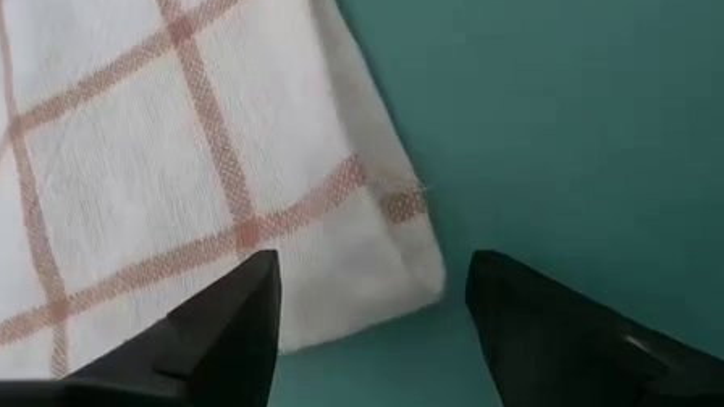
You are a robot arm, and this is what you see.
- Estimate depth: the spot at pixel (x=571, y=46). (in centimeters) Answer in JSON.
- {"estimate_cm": 10.7}
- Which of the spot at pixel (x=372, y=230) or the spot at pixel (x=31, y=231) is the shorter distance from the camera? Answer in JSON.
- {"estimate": "spot at pixel (x=372, y=230)"}
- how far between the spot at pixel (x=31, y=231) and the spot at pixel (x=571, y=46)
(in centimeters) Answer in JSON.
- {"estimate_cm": 15.0}
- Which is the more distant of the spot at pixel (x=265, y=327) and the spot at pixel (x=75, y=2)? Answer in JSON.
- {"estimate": "spot at pixel (x=75, y=2)"}
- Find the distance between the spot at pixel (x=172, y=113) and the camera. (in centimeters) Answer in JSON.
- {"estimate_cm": 13.4}
